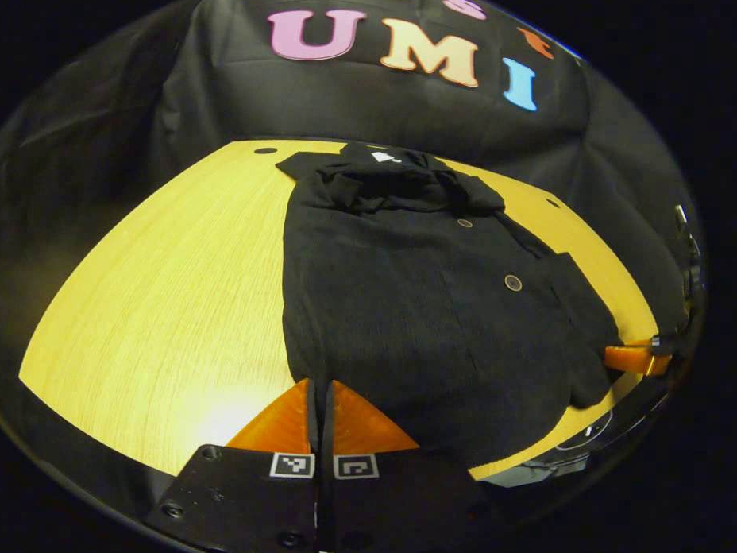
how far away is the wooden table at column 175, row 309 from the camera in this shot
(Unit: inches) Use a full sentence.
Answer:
The wooden table at column 175, row 309 is at a depth of 5.7 inches.
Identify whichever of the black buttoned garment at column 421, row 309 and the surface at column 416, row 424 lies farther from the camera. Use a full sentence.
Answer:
Of the black buttoned garment at column 421, row 309 and the surface at column 416, row 424, the camera is farther from the black buttoned garment at column 421, row 309.
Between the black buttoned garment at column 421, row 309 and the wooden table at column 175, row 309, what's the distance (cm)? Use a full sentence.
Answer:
distance from the black buttoned garment at column 421, row 309 to the wooden table at column 175, row 309 is roughly 18.8 centimeters
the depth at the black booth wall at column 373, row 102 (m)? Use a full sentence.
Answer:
Relative to the camera, the black booth wall at column 373, row 102 sits at a depth of 0.628 meters.
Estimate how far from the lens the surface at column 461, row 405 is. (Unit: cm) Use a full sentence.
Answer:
Relative to the camera, the surface at column 461, row 405 sits at a depth of 13.2 centimeters.
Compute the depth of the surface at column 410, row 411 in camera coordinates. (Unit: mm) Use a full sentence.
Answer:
The surface at column 410, row 411 appears at a camera distance of 127 millimeters.
